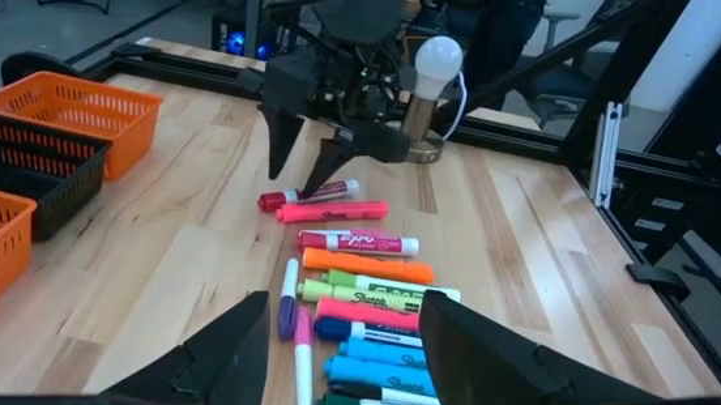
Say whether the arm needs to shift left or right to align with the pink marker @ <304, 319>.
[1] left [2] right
[1]
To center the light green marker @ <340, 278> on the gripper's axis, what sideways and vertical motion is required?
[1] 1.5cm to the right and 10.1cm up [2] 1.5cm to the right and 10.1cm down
[2]
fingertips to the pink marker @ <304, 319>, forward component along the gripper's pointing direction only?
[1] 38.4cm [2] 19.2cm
[2]
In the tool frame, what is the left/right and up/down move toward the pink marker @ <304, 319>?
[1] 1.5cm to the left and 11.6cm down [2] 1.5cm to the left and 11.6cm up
[1]
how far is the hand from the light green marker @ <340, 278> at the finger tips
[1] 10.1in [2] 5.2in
[1]
